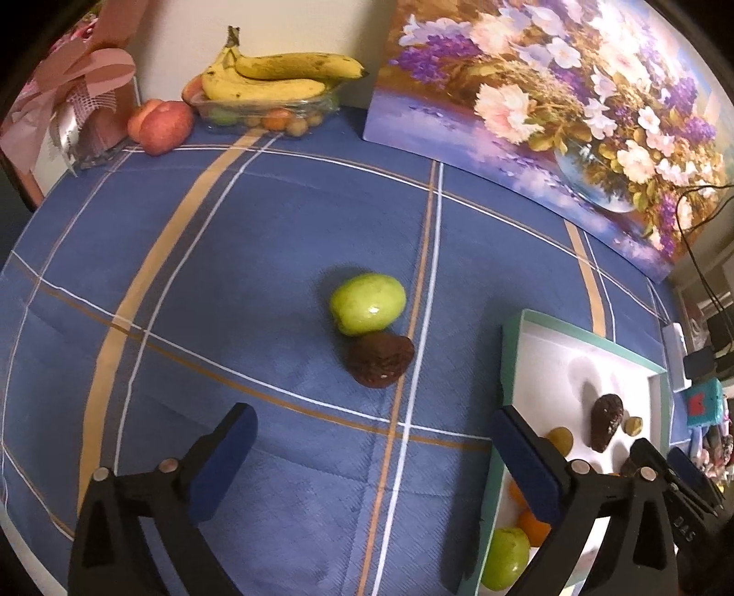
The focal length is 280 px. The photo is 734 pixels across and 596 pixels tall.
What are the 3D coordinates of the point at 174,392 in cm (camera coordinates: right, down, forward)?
(-13.4, 4.8, 15.3)

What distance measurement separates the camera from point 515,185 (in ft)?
0.96

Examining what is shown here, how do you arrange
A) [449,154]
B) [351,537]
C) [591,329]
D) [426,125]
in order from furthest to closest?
[449,154], [426,125], [591,329], [351,537]

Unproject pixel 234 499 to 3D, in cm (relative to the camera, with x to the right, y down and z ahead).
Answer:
(-8.6, 11.2, 13.6)

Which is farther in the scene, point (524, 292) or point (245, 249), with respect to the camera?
point (524, 292)

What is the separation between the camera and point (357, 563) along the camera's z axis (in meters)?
0.13

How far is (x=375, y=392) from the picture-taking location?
181 millimetres

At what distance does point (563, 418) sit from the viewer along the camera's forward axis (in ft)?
0.63

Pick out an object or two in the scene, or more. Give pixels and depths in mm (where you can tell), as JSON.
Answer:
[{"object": "peach", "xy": [161, 125]}, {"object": "dark wrinkled fruit", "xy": [381, 360], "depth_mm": 162}, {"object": "green fruit", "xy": [368, 304], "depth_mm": 170}]

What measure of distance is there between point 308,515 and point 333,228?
214 millimetres

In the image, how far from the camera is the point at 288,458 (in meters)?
0.15

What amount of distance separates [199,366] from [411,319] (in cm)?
15.5

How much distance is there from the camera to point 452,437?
0.582 feet

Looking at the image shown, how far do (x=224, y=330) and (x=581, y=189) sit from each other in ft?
1.42

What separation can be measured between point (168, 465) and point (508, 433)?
11.6 centimetres

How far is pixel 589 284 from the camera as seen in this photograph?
25.8 cm

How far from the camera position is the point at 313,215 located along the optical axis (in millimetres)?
226

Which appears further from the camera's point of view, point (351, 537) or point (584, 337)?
point (584, 337)
